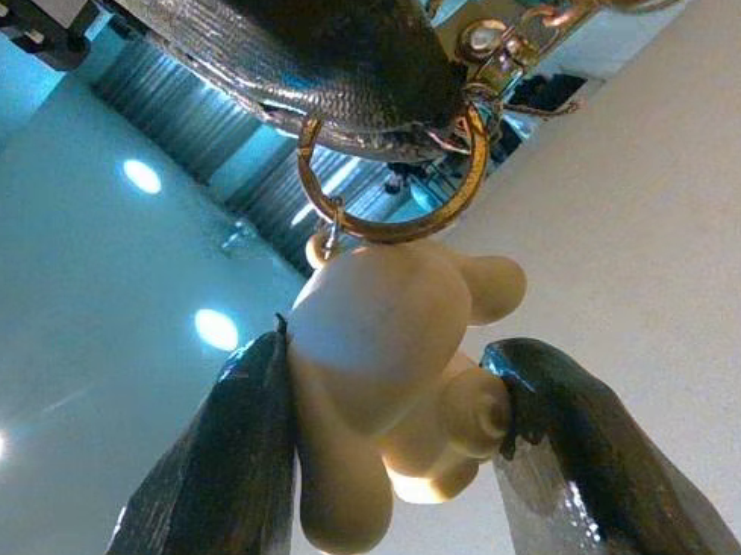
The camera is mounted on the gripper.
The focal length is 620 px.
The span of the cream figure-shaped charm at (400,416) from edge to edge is 0.029 m.
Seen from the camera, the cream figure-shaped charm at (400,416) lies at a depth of 0.085 m.
